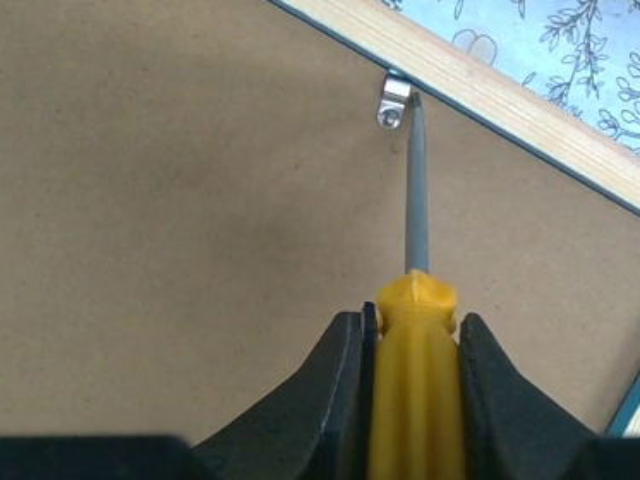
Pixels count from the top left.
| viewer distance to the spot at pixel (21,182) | 235 mm |
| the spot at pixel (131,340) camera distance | 238 mm |
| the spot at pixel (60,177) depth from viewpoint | 235 mm |
